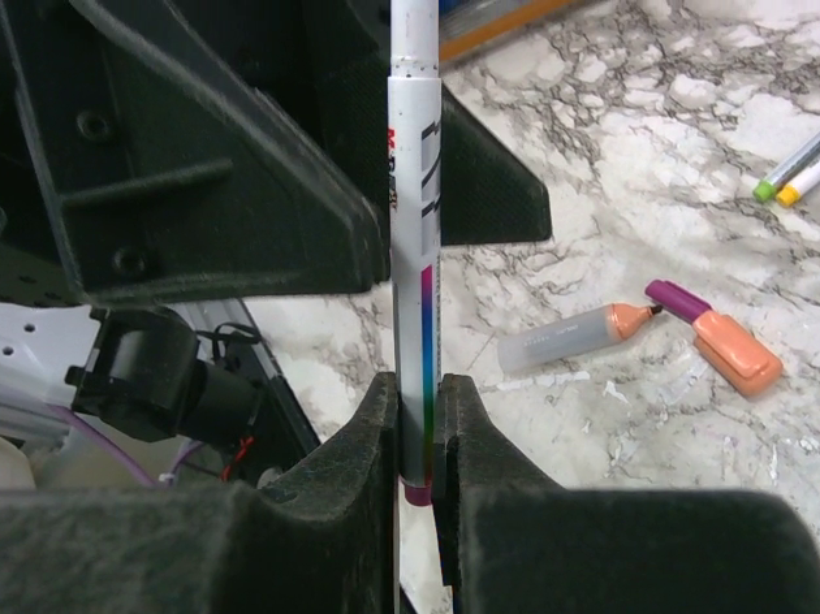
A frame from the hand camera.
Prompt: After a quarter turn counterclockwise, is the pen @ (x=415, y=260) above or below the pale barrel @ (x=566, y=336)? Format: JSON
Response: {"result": "below"}

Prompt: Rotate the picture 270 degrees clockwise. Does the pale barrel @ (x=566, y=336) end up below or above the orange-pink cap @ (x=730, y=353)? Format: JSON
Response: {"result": "below"}

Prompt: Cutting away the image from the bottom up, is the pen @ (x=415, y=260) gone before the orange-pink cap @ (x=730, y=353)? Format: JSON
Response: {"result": "no"}

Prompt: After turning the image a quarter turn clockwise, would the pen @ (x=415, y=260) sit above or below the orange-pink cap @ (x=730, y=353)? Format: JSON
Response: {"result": "above"}

